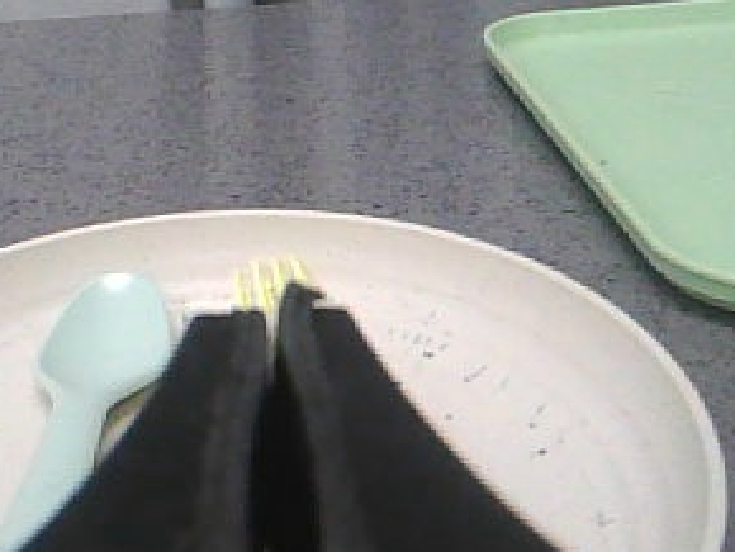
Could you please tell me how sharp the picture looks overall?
Somewhat soft and grainy

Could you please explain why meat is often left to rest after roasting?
Resting helps the meat hold on to its juices when it is cut.

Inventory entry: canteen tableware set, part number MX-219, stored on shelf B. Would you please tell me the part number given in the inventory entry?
MX-219

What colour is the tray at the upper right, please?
Light green

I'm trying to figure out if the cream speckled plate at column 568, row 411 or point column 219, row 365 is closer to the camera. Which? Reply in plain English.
The nearer one is point column 219, row 365.

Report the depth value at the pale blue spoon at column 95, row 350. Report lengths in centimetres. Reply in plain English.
Approximately 30.7 centimeters.

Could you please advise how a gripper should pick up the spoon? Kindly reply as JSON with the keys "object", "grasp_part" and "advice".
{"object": "spoon", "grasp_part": "handle", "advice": "Close gently across the handle, then lift slowly so that it does not slip or knock its neighbours."}

